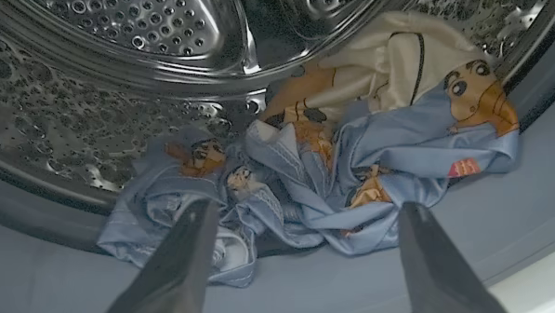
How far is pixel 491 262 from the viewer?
228 mm

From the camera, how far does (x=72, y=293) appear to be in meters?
0.237

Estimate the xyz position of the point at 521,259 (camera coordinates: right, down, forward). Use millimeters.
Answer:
(122, 52, 220)

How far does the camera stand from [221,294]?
0.278 m

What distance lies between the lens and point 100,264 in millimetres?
261

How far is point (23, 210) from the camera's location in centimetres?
23.8

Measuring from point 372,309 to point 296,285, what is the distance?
0.157 ft

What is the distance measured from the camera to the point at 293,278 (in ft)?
0.916

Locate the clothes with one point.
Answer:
(324, 166)

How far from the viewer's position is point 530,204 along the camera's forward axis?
223 mm

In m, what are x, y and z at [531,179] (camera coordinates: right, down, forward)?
(0.130, 0.012, 0.224)

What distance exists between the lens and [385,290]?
0.852 feet
